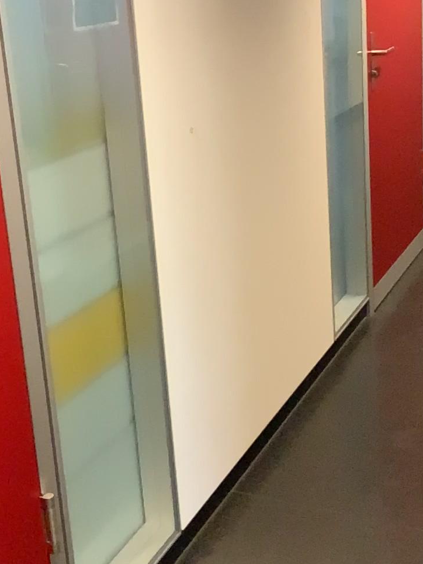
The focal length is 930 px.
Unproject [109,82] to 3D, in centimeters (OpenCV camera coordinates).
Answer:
(-23, -44, 204)

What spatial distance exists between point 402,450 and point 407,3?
2.02 metres

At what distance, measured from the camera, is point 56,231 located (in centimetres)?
195

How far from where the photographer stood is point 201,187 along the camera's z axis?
2376 millimetres

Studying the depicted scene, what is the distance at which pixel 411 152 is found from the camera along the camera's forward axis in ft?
14.4

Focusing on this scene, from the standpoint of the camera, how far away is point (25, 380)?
5.64ft

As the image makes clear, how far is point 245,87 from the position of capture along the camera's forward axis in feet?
8.34

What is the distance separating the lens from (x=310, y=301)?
317 cm

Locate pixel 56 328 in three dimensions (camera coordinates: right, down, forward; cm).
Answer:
(-33, 10, 200)

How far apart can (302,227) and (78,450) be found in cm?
123

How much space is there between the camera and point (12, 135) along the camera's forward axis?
1610 mm

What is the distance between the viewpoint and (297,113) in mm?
2936

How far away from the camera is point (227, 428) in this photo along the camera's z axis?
8.66 ft

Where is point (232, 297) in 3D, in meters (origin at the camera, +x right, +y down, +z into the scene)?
(0.06, 0.04, 2.58)
